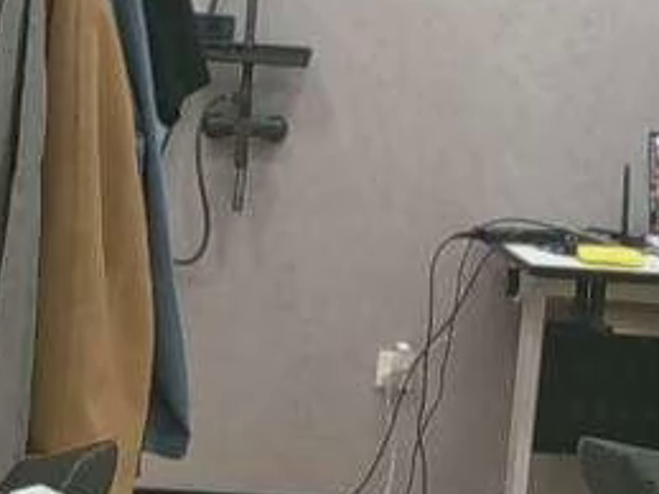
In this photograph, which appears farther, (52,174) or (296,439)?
(296,439)

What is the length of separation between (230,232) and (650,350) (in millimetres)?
966

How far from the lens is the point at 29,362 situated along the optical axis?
866 millimetres

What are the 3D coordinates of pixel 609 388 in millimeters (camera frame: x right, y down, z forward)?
(595, 300, 2157)

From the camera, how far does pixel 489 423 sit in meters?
2.42

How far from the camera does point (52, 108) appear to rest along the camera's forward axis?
914mm

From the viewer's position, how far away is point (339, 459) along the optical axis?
2.44 metres

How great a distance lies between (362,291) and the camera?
2.39 metres

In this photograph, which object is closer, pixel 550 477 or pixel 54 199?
pixel 54 199

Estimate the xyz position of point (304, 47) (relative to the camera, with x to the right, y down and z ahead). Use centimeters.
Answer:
(-5.9, -46.1, 230.5)

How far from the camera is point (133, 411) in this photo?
38.57 inches

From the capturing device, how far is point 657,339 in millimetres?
2093

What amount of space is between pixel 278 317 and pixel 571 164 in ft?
2.55

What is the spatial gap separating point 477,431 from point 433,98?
802 mm

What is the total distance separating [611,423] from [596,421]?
33mm

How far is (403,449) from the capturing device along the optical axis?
2.43 metres

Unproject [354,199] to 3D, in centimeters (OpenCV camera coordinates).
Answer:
(5.9, -11.1, 235.8)

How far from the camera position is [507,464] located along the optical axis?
87.71 inches

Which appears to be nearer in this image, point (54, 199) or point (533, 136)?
point (54, 199)

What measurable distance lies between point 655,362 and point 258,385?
904 mm

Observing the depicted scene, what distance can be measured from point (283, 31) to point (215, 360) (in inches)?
31.07
